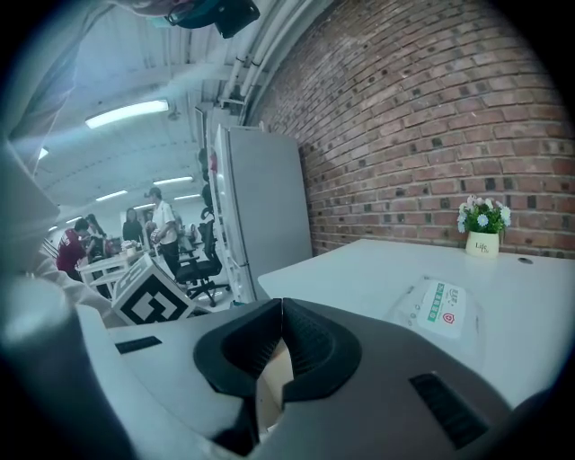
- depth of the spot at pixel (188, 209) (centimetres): 393.3
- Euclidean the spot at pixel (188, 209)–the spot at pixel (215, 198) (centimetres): 393.0
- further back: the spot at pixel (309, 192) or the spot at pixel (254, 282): spot at pixel (309, 192)
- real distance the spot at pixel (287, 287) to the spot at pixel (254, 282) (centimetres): 49.7
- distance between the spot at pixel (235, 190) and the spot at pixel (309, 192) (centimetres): 53.6
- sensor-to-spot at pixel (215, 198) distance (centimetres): 108.4
